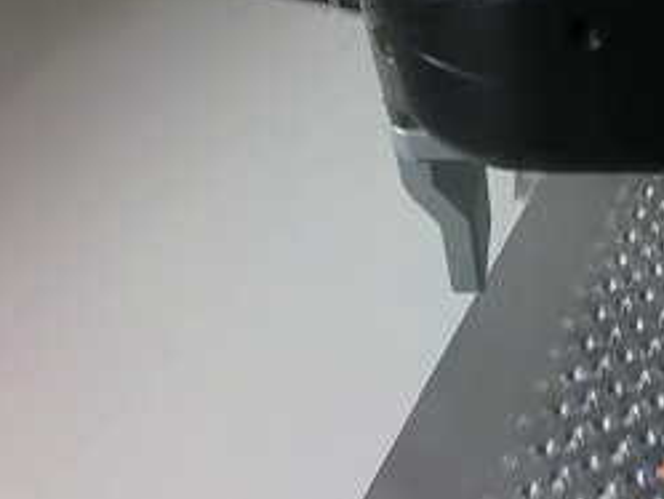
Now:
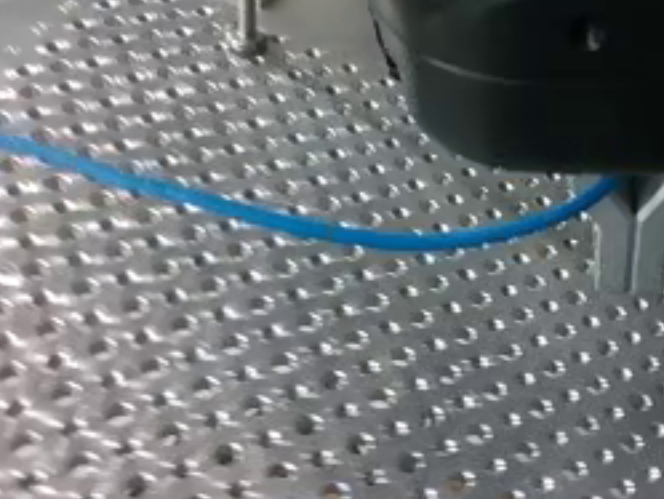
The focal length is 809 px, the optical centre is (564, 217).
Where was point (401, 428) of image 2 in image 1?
out of view
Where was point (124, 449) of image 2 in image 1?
out of view
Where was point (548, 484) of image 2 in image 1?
out of view
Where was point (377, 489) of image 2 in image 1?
out of view
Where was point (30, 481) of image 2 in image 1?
out of view
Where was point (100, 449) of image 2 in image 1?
out of view
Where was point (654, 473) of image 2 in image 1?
out of view
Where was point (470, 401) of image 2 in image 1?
out of view
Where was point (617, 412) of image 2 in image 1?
out of view
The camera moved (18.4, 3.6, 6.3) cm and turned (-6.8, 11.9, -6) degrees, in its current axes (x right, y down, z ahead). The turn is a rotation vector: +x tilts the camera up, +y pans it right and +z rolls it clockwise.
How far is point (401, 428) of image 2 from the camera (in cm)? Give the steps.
In image 1: out of view, so can't triangulate
Estimated depth ~ 30.9 cm
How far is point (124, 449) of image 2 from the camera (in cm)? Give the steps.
In image 1: out of view, so can't triangulate
Estimated depth ~ 27.6 cm
